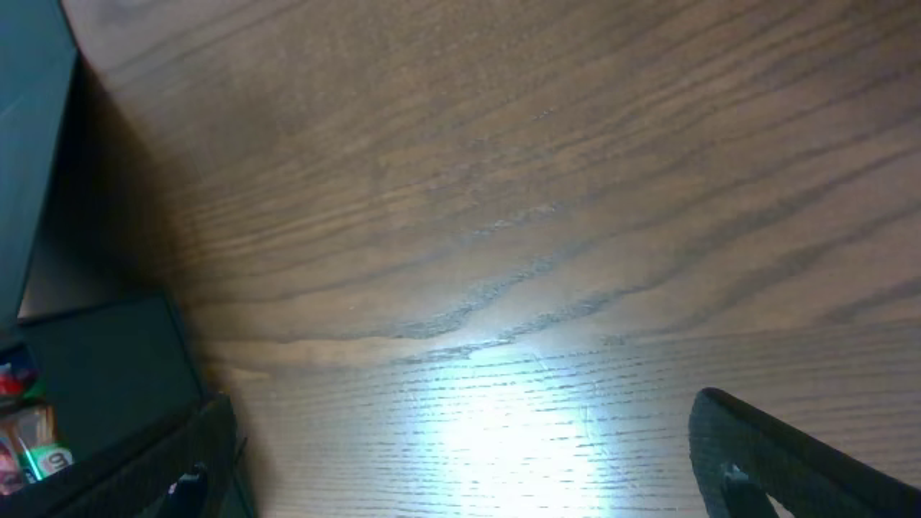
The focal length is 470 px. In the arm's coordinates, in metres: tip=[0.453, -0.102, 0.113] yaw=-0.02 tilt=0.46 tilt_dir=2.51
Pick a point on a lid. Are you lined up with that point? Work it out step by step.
Lid: at (36, 43)
Going straight down, the gripper lands at: (560, 292)
Offset right in the picture ≈ -0.364 m
Offset up in the picture ≈ 0.139 m
Picture right, in the arm's axes = (cos(yaw), sin(yaw)) = (cos(-0.02), sin(-0.02)) = (1.000, -0.020)
Picture up, in the arm's axes = (-sin(yaw), cos(yaw)) = (0.020, 1.000)
Move = offset right × picture right + offset up × picture up = -0.364 × (1.000, -0.020) + 0.139 × (0.020, 1.000) = (-0.361, 0.146) m
Goal = tip + move = (0.453, -0.102) + (-0.361, 0.146) = (0.092, 0.044) m
Length of the move = √((-0.361)² + 0.146²) = 0.389 m
Lined up (within 0.02 m)? 0.389 ≥ 0.02, so no
